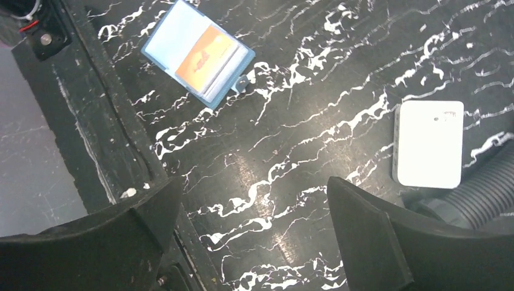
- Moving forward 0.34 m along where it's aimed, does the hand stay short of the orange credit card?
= No.
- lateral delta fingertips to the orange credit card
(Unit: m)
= 0.058 left
